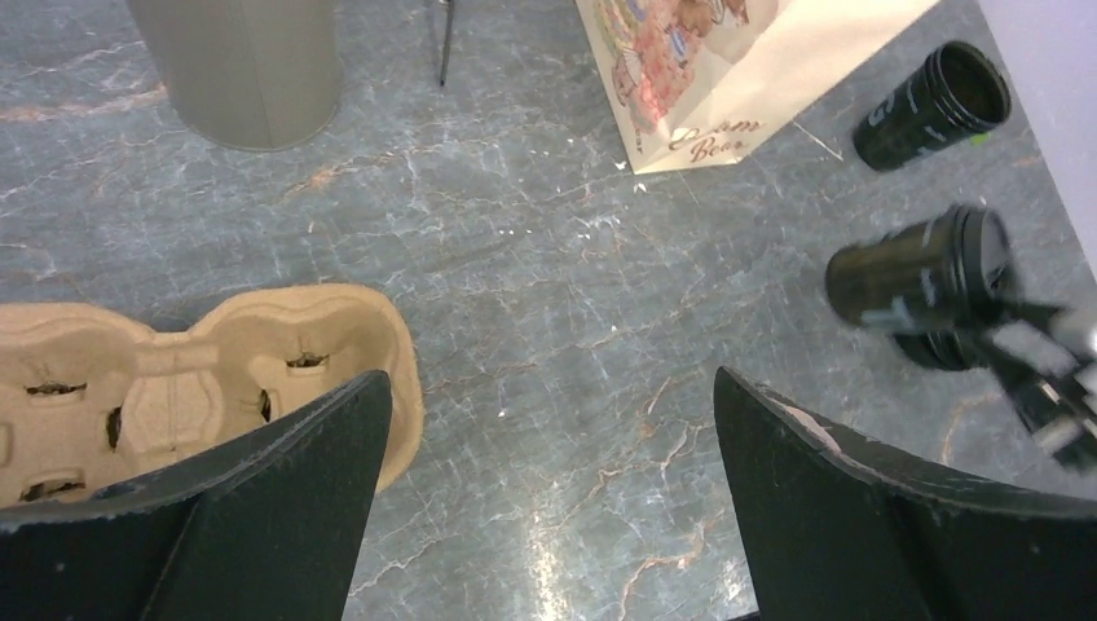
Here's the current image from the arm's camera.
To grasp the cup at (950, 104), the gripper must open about 7 centimetres.
